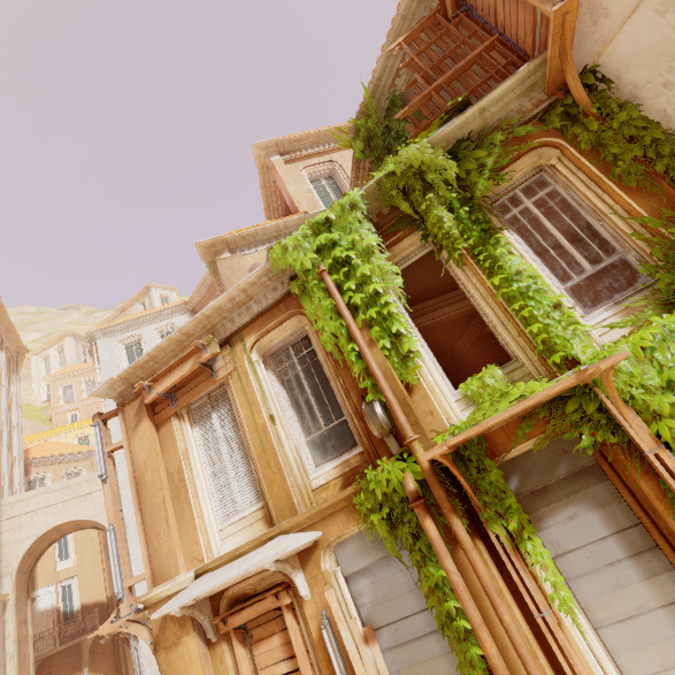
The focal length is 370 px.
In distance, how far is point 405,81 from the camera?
8.96 metres

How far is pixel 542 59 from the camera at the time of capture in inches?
233

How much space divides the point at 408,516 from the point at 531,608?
1731 millimetres

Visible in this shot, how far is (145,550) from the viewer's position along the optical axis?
24.3 ft

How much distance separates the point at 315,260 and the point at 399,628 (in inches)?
239

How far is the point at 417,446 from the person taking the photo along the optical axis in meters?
5.26

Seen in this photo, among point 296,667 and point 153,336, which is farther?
point 153,336

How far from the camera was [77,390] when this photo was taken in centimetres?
4169

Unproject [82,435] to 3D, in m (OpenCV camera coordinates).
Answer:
(-26.14, 9.98, 37.68)

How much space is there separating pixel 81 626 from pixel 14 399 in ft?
50.6

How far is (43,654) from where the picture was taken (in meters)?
20.8

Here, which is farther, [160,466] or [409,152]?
[160,466]

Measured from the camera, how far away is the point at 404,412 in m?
5.71

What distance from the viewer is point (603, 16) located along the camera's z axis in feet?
18.4

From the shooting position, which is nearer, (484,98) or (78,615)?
(484,98)

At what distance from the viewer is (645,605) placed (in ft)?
14.6

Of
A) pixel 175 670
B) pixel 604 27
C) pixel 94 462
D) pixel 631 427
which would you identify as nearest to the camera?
pixel 631 427

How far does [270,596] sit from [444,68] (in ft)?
33.1

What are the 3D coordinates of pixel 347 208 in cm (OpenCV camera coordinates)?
(19, -236, 673)

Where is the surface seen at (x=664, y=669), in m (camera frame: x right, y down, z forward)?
(3.78, 3.84, 4.27)

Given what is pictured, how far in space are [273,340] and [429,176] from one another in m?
4.33

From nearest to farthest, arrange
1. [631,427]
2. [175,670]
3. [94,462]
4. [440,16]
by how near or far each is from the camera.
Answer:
[631,427]
[175,670]
[440,16]
[94,462]

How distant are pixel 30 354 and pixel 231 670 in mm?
55308
